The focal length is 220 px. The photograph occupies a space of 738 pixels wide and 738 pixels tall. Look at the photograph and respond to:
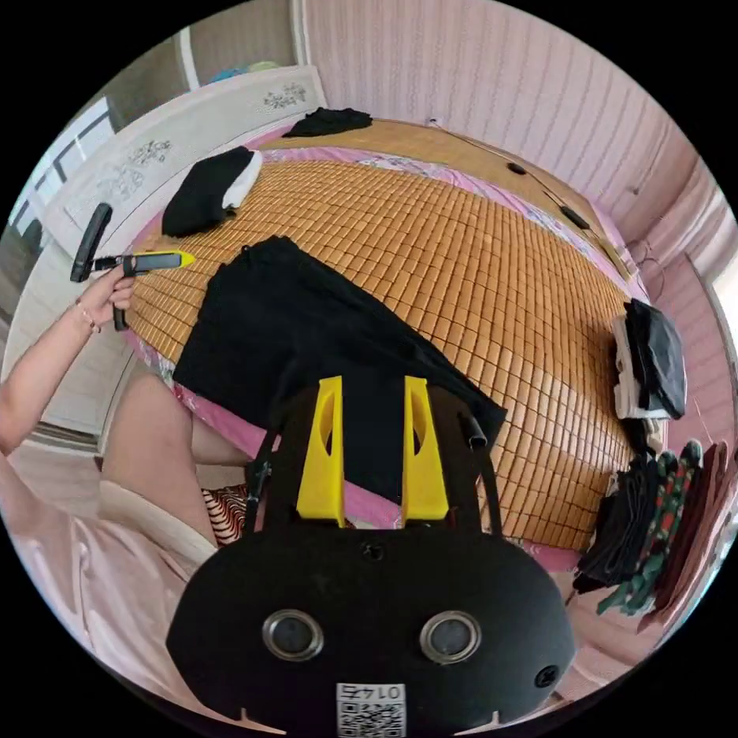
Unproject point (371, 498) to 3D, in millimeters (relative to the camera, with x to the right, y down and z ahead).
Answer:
(2, 179, 276)

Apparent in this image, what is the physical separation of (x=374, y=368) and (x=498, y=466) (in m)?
0.237

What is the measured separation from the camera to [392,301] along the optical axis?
363 mm

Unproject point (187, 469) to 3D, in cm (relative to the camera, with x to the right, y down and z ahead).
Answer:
(-29.9, 15.8, 26.5)

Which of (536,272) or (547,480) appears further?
(536,272)

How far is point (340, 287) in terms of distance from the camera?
36.2cm

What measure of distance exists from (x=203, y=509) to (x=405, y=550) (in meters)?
0.387

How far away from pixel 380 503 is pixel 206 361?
0.364 m

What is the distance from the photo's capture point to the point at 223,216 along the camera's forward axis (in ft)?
1.359

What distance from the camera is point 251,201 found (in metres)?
0.498

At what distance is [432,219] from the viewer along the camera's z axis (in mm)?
449

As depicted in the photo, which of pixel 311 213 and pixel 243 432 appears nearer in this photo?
pixel 243 432

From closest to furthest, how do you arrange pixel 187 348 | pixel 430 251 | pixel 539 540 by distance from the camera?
pixel 539 540 < pixel 187 348 < pixel 430 251

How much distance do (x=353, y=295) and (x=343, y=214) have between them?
0.872 ft

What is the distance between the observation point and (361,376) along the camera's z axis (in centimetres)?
31.6

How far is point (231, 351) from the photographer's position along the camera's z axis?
330 millimetres

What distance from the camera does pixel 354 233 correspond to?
1.405 feet

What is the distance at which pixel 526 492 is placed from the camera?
255mm

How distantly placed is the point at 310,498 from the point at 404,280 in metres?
0.387

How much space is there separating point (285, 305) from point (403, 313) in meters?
0.199

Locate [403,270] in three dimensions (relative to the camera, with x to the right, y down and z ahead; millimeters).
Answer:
(64, -185, 390)

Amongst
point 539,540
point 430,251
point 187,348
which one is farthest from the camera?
point 430,251
